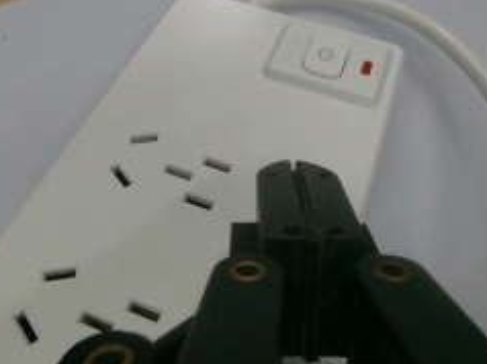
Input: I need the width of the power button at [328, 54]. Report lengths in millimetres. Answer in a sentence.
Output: It's about 13 millimeters across.
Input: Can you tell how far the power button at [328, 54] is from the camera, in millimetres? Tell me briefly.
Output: Close to 147 millimeters.
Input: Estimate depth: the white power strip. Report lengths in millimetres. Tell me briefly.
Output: About 142 millimeters from the camera.
